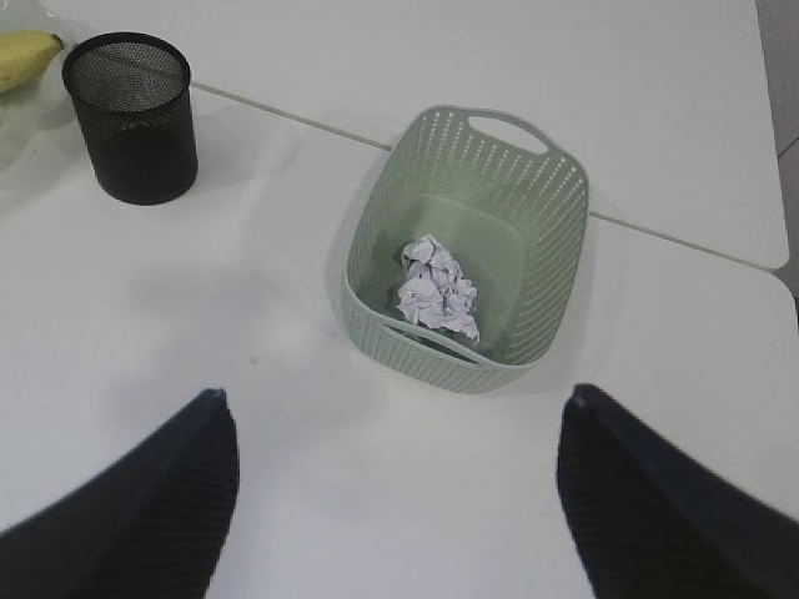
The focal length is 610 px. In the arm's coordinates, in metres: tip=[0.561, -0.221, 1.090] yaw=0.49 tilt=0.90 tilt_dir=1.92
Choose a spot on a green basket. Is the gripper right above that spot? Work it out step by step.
Green basket: pixel (506, 206)
Spot straight below the gripper: (305, 528)
Offset right in the picture ≈ 0.165 m
Offset up in the picture ≈ 0.265 m
Picture right, in the arm's axes = (cos(yaw), sin(yaw)) = (cos(0.49), sin(0.49)) = (0.882, 0.471)
Picture up, in the arm's axes = (-sin(yaw), cos(yaw)) = (-0.471, 0.882)
Move = offset right × picture right + offset up × picture up = 0.165 × (0.882, 0.471) + 0.265 × (-0.471, 0.882) = (0.021, 0.311) m
New position = tip + move = (0.561, -0.221) + (0.021, 0.311) = (0.582, 0.090) m
Length of the move = √(0.021² + 0.311²) = 0.312 m
Lined up (within 0.02 m)? 0.312 ≥ 0.02, so no
